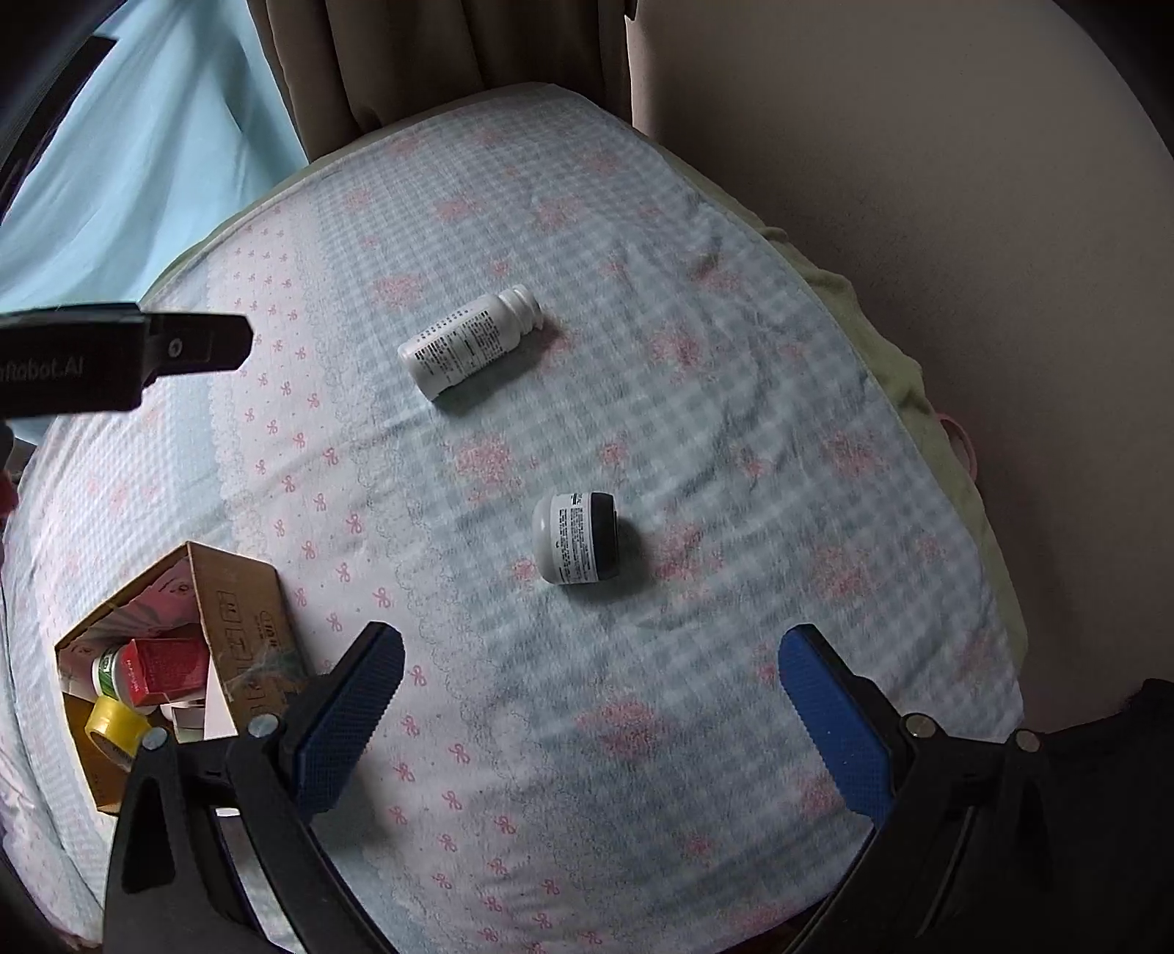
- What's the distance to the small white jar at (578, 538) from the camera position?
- The small white jar at (578, 538) lies at roughly 25.2cm from the camera.
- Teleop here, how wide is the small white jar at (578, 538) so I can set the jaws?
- The width of the small white jar at (578, 538) is 4.8cm.
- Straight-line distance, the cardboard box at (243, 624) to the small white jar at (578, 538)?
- From the cardboard box at (243, 624) to the small white jar at (578, 538) it is 23.7cm.
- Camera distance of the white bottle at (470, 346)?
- From the viewpoint of this photo, the white bottle at (470, 346) is 29.8cm away.
